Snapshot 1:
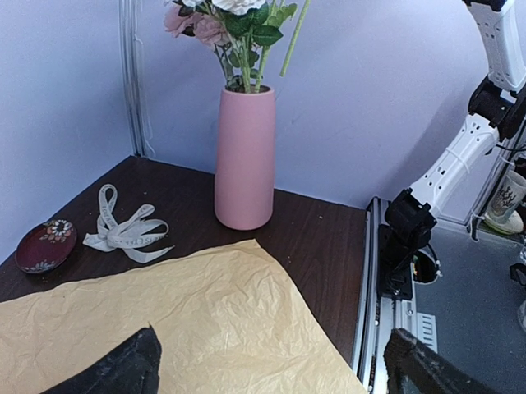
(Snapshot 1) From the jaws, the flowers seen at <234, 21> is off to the left as seen in the photo.
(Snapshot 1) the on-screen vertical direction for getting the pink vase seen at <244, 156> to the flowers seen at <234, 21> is up
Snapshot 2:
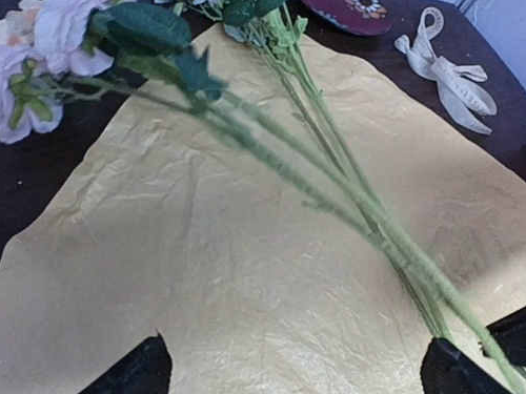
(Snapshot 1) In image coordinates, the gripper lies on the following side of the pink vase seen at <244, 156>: right.
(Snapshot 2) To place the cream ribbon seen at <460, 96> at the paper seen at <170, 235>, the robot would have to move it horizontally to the left in the image.
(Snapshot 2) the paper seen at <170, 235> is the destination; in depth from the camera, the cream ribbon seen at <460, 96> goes closer
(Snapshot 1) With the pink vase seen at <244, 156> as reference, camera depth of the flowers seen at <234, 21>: closer.
